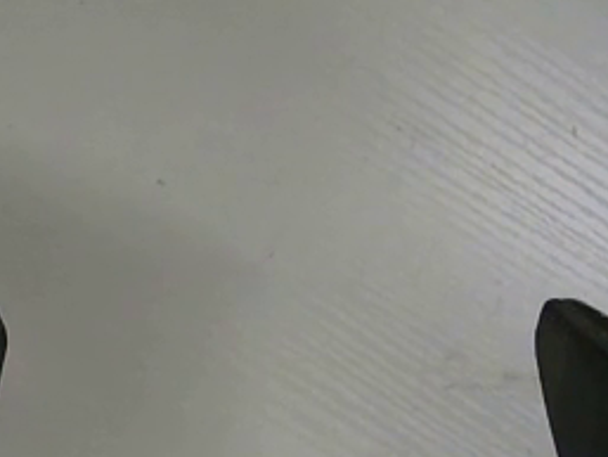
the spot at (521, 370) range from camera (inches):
10
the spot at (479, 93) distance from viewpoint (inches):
10
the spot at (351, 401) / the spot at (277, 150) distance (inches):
3
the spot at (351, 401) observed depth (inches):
10
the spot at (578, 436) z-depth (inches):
5
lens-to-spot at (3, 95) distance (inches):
9
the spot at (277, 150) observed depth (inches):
10
